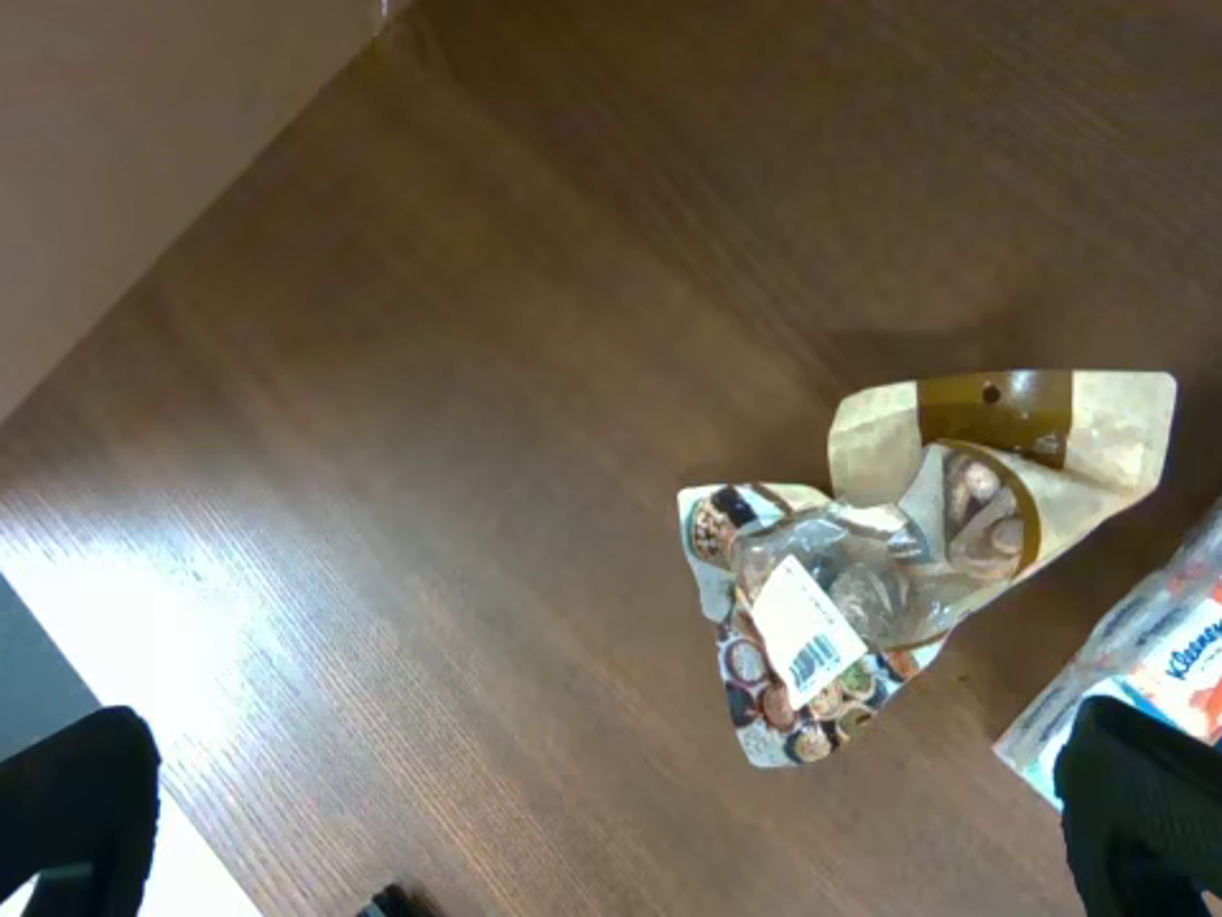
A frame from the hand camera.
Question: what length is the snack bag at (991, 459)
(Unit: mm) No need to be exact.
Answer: Roughly 205 mm

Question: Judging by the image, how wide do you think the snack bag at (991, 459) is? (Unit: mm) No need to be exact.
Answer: Roughly 105 mm

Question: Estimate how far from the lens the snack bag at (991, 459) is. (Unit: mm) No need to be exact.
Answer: Roughly 349 mm

